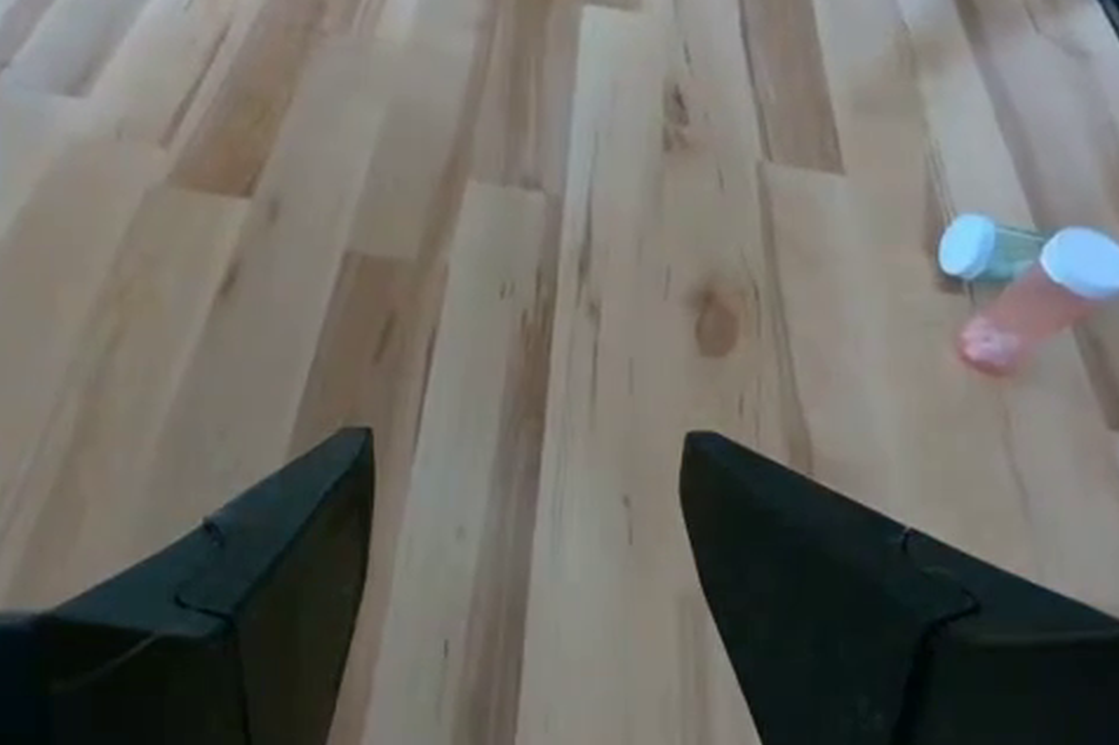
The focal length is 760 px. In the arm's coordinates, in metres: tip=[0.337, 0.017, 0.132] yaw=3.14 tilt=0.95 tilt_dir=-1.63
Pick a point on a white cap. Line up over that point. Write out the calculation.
White cap: at (1087, 262)
Where the gripper would land: (472, 670)
Offset right in the image ≈ 0.208 m
Offset up in the image ≈ 0.121 m
Image right, in the arm's axes = (cos(yaw), sin(yaw)) = (cos(3.14), sin(3.14)) = (-1.000, 0.002)
Image up, in the arm's axes = (-sin(yaw), cos(yaw)) = (-0.002, -1.000)
Move = offset right × image right + offset up × image up = 0.208 × (-1.000, 0.002) + 0.121 × (-0.002, -1.000) = (-0.208, -0.121) m
Goal = tip + move = (0.337, 0.017) + (-0.208, -0.121) = (0.129, -0.104) m
Length of the move = √((-0.208)² + (-0.121)²) = 0.241 m
Lined up already (within 0.02 m)? 0.241 ≥ 0.02, so no
